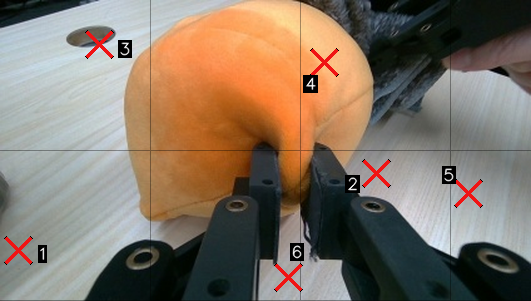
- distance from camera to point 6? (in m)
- 0.147 m
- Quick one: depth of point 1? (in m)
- 0.147 m
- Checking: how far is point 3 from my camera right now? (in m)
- 0.311 m
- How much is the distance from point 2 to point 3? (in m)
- 0.326 m
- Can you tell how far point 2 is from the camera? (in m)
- 0.198 m
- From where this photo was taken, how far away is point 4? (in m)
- 0.104 m
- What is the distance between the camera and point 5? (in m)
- 0.191 m
